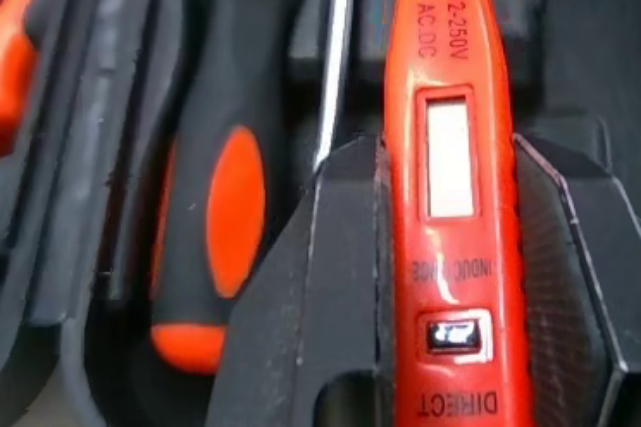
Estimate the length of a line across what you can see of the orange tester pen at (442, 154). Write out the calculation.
True size ≈ 1.7 cm
Edge pixels: (387, 156), (515, 152)
Apparent size = √((515 − 387)² + (156 − 152)²) = 128 px
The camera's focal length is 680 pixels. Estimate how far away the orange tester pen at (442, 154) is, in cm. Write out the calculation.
Distance = focal length × true size ÷ apparent size = 680 × 1.7 ÷ 128 = 9.0 cm
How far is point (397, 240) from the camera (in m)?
0.084
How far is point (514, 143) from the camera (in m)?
0.092
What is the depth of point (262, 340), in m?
0.062
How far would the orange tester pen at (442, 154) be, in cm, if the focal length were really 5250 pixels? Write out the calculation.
Distance = focal length × true size ÷ apparent size = 5250 × 1.7 ÷ 128 = 69.7 cm
